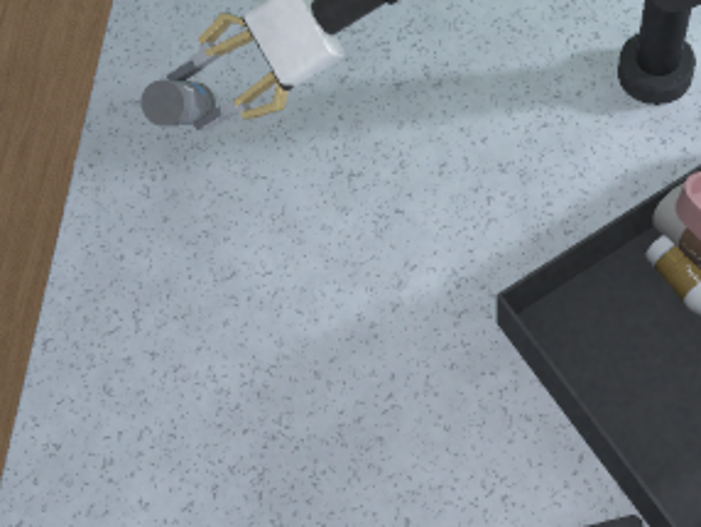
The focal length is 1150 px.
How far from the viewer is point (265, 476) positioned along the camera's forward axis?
1.160 m

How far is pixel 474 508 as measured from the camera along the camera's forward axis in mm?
1118

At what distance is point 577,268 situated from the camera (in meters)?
1.189

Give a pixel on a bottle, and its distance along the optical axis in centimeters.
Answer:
(177, 101), 118.2 centimeters

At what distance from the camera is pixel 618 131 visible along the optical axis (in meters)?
1.281

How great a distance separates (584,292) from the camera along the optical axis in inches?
47.08

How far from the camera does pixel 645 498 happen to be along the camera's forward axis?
1.041 meters

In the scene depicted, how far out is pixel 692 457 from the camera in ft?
3.630

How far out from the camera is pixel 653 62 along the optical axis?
4.087 feet
